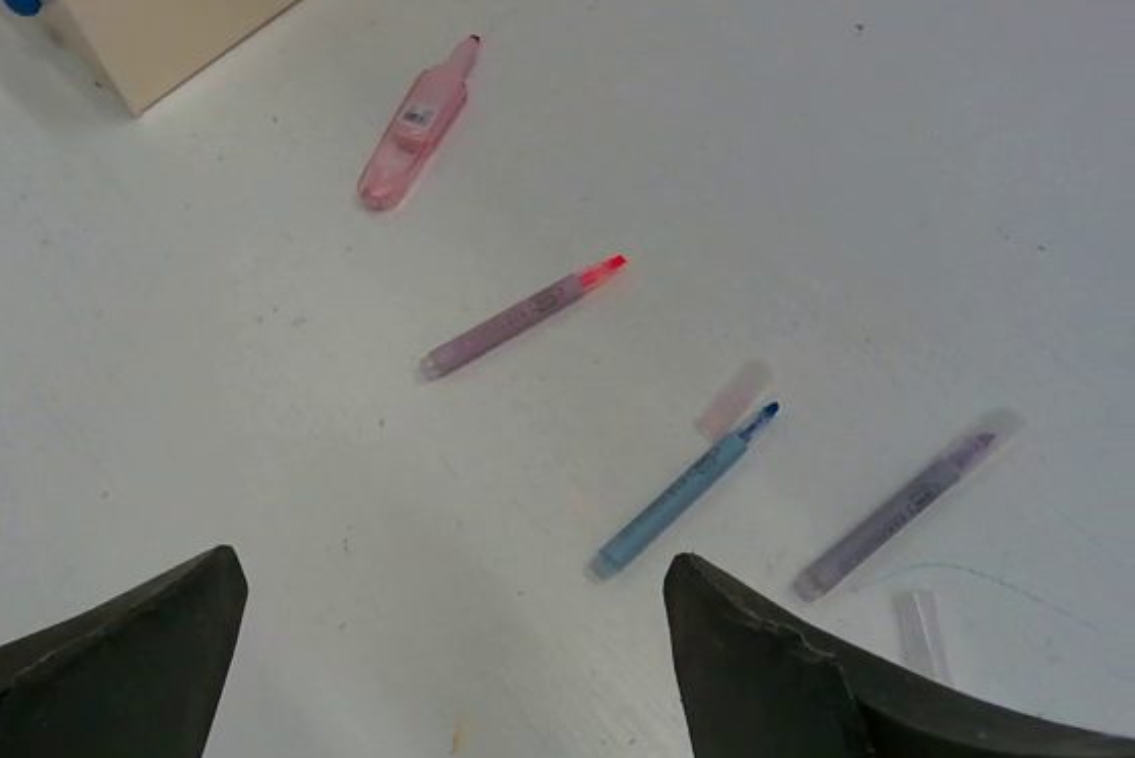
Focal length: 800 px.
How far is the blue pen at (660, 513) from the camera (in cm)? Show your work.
Actual size ≈ 10.7 cm
Edge pixels: (593, 576), (778, 405)
Size in the image = sqrt((778 - 593)^2 + (576 - 405)^2) = 252 px
Distance = focal length * actual size / size in the image = 800 * 10.7 / 252 = 34.0 cm
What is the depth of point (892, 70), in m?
0.402
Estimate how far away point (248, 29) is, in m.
0.430
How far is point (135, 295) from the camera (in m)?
0.381
